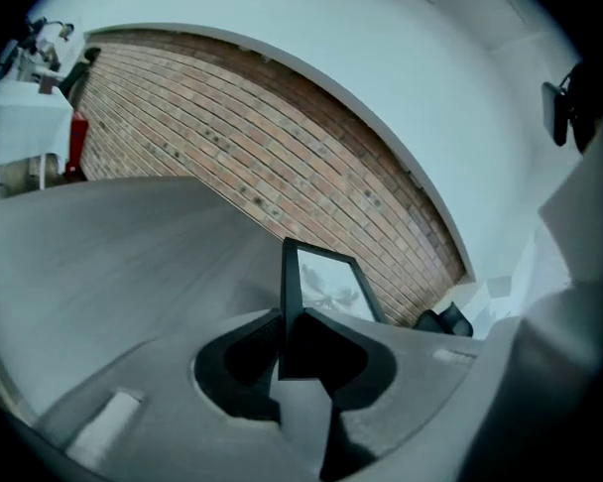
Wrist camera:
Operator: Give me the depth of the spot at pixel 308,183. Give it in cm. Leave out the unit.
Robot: 67.2
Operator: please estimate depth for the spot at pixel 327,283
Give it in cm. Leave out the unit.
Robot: 15.2
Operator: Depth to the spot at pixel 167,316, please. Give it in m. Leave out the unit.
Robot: 0.178
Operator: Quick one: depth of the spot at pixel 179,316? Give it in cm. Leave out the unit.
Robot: 19.3
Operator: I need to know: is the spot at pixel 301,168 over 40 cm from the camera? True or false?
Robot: true
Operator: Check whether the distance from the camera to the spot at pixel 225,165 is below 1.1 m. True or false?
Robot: true
